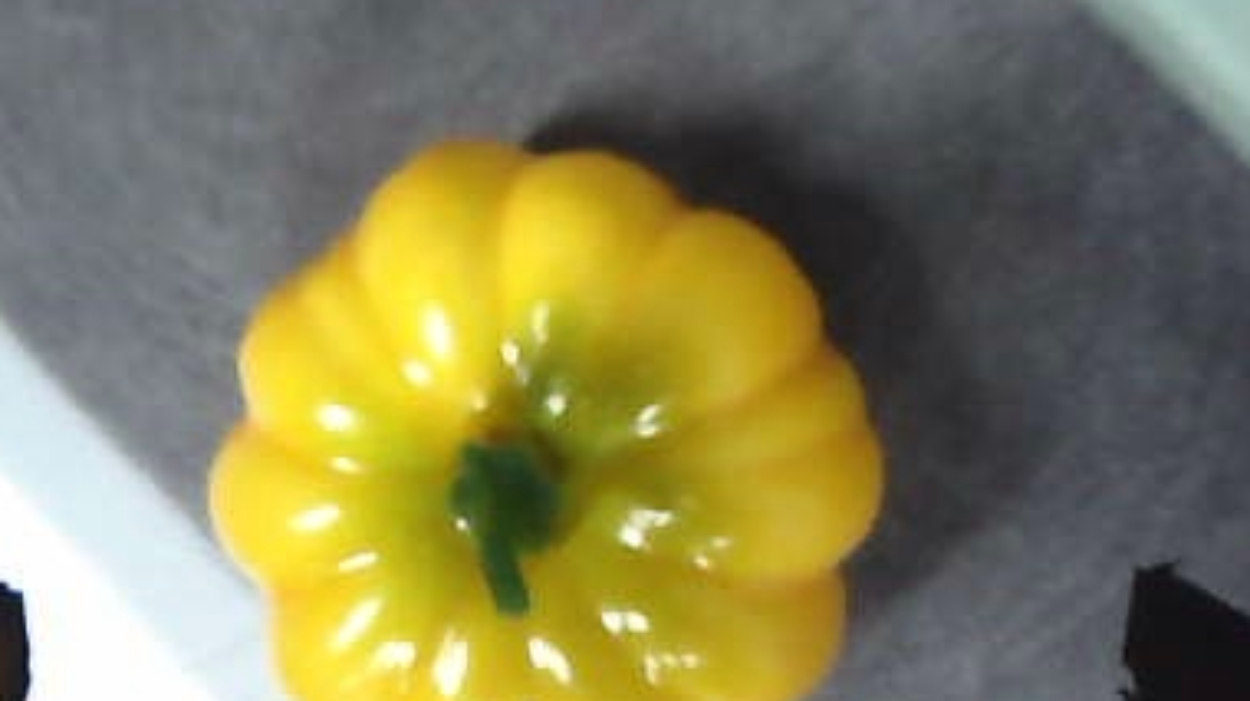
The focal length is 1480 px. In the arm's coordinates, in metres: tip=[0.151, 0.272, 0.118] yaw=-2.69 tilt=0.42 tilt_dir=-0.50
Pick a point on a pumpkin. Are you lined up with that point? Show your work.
Pumpkin: pixel (544, 465)
Going straight down, the gripper lands at: (680, 523)
Gap right in the picture ≈ -0.016 m
Gap up in the picture ≈ 0.007 m
Picture right, in the arm's axes = (cos(yaw), sin(yaw)) = (cos(-2.69), sin(-2.69)) = (-0.900, -0.436)
Picture up, in the arm's axes = (-sin(yaw), cos(yaw)) = (0.436, -0.900)
Move = gap right × picture right + gap up × picture up = -0.016 × (-0.900, -0.436) + 0.007 × (0.436, -0.900) = (0.017, 0.001) m
New position = tip + move = (0.151, 0.272) + (0.017, 0.001) = (0.168, 0.273) m
Distance to move = √(0.017² + 0.001²) = 0.017 m
Lined up (within 0.02 m)? 0.017 < 0.02, so yes
